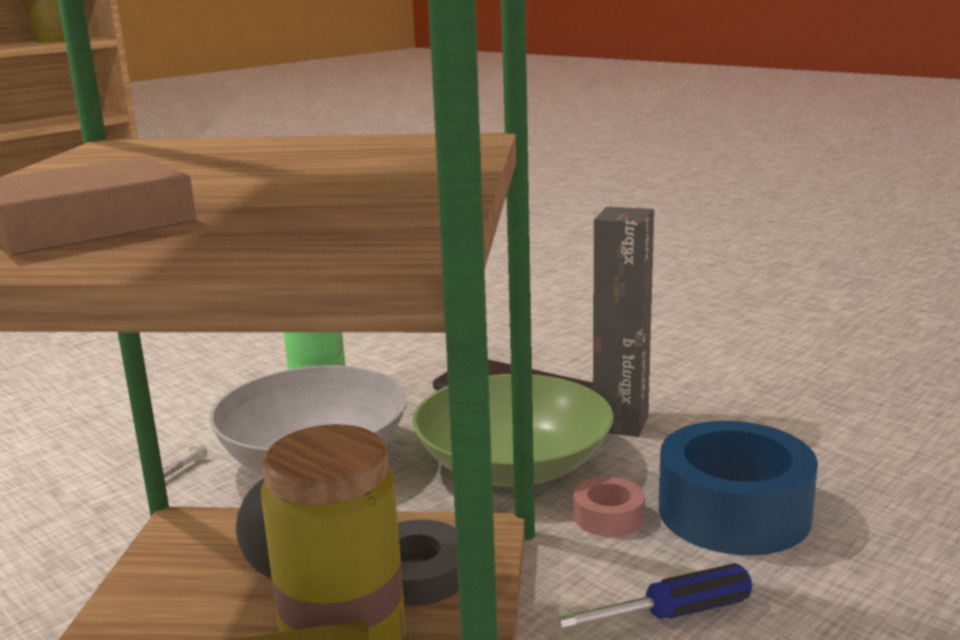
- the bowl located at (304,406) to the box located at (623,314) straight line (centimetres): 29.1
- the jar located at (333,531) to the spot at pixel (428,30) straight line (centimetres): 404.3
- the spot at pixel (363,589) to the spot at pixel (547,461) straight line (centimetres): 22.6
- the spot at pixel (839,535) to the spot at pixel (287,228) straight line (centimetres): 47.7
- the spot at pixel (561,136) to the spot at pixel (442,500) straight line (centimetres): 155.1
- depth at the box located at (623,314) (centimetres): 80.0
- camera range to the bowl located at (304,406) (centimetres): 86.1
